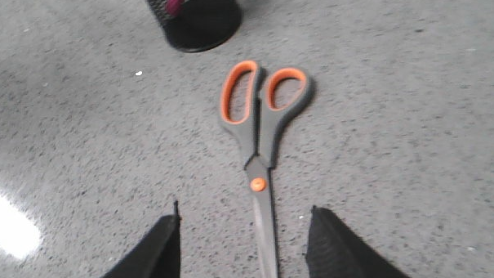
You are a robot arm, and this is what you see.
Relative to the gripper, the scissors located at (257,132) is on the right.
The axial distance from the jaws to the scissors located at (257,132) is 0.190 m.
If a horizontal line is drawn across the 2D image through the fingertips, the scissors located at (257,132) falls above it.
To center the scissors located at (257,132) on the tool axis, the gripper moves 0.011 m to the right and 0.037 m down.
